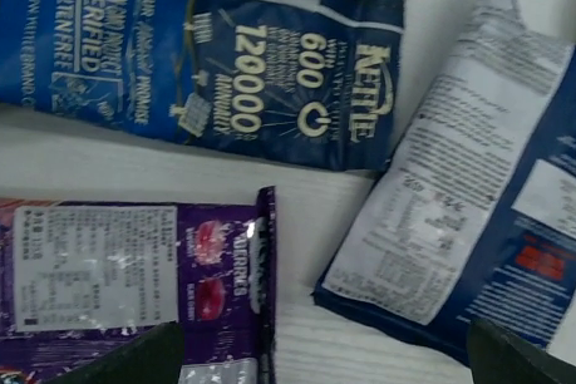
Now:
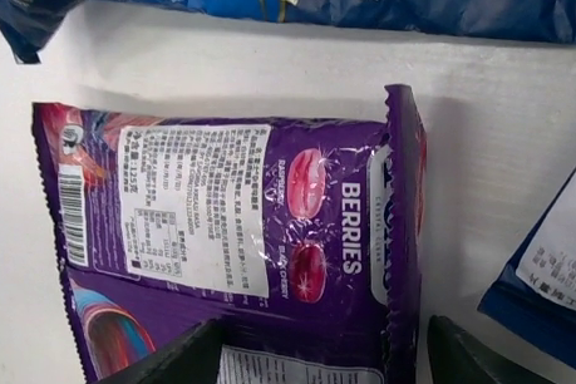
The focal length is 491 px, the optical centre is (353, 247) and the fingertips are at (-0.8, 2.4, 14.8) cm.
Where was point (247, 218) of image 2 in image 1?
[164, 268]
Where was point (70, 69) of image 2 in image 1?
out of view
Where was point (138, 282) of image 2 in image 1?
[30, 339]
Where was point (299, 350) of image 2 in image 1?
[202, 357]
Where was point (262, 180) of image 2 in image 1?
[176, 241]
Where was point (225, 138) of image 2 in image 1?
[134, 215]
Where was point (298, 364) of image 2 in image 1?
[200, 368]
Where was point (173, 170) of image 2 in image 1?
[87, 238]
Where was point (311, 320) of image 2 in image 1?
[212, 331]
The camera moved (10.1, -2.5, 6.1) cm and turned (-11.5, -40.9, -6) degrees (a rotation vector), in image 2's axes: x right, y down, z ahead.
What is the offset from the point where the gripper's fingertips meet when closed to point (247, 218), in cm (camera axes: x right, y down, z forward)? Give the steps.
Same point in image 1: (164, 268)
Lens distortion: small
Without the rotation = (164, 268) rotated by (11.5, 40.9, 6) degrees = (535, 164)
Disparity in x = 535 - 247 = 288 px
Pixels from centre = 535 - 353 = 182 px
Depth = (focal length · move right - pixels from centre · move ahead) / disparity = (491 · 10.1 - 182 · 6.1) / 288 = (4959.1 - 1110.2) / 288 = 3848.9 / 288 = 13.4 cm
Right of the camera = (x - centre x) · depth / focal length = (247 - 353) · 13.4 / 491 = -2.9 cm
Down from the camera = (y - centre y) · depth / focal length = (218 - 247) · 13.4 / 491 = -0.8 cm
Offset = (right, down, depth) - fingertips = (-2.9, -0.8, 13.4) - (-0.8, 2.4, 14.8) = (-2.1, -3.2, -1.4) cm
Between the fingers? no
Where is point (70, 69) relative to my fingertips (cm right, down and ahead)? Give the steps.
Same point in image 1: out of view, so can't triangulate
Depth by eye ≈ 19.8 cm
Right of the camera ≈ -11.6 cm
Down from the camera ≈ -7.3 cm
Offset = (right, down, depth) - fingertips = (-11.6, -7.3, 19.8) - (-0.8, 2.4, 14.8) = (-10.8, -9.7, 5.0) cm
Between the fingers? no
